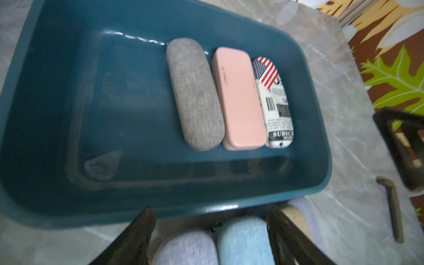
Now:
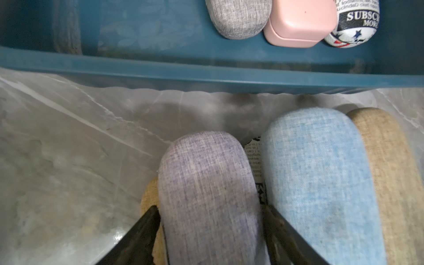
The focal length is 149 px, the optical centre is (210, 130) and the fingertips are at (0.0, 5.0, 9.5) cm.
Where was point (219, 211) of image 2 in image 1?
out of view
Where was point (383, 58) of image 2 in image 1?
[300, 158]
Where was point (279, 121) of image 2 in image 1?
[228, 230]
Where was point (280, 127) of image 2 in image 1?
[229, 235]
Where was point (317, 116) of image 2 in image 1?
[250, 226]
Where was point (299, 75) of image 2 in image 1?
[243, 200]
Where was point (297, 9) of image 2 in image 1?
[240, 134]
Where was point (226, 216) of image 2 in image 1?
out of view
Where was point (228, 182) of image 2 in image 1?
out of view
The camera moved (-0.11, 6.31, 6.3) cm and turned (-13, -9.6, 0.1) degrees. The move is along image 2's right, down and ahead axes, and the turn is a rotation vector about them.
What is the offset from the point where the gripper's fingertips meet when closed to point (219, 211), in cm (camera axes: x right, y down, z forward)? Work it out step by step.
Same point in image 1: out of view, so can't triangulate
Depth by eye ≈ 7.7 cm
Right of the camera ≈ 0.5 cm
Down from the camera ≈ 3.9 cm
Offset = (right, down, depth) − fingertips = (0.5, 3.9, 7.7) − (0.0, 5.0, 9.5) = (0.5, -1.1, -1.8) cm
Would the fingertips close on that exact spot? no
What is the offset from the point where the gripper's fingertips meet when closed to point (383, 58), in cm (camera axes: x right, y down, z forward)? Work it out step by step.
Same point in image 1: (300, 158)
Lens distortion: small, but non-square pixels can throw off triangulation
Depth by eye ≈ 16.6 cm
Right of the camera ≈ 19.4 cm
Down from the camera ≈ -7.6 cm
Offset = (right, down, depth) − fingertips = (19.4, -7.6, 16.6) − (0.0, 5.0, 9.5) = (19.4, -12.6, 7.1) cm
Would the fingertips close on that exact spot? no
